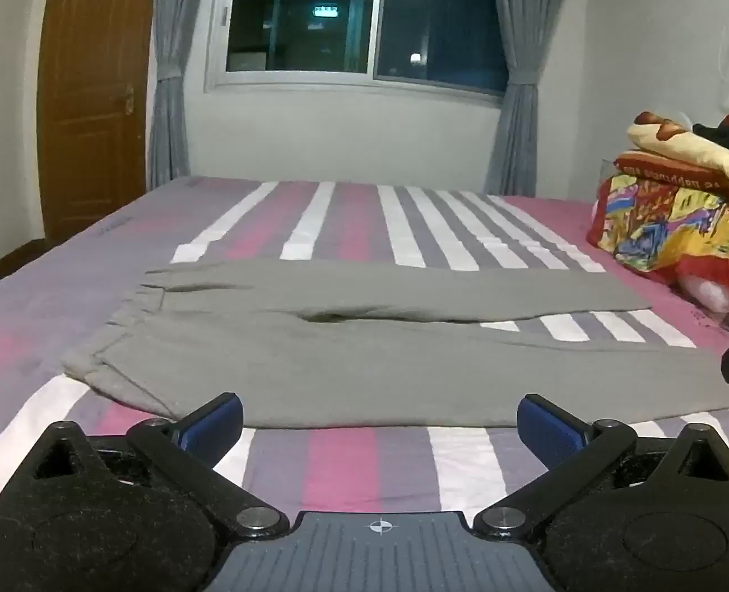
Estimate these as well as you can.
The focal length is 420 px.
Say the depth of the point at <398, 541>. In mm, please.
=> Maybe 56mm.
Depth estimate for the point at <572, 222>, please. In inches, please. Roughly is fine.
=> 49in, roughly.
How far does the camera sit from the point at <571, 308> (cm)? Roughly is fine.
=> It's about 64cm away.
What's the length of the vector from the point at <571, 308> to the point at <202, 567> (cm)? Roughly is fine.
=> About 69cm.
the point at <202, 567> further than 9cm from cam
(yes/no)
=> no
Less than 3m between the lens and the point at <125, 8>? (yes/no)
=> yes
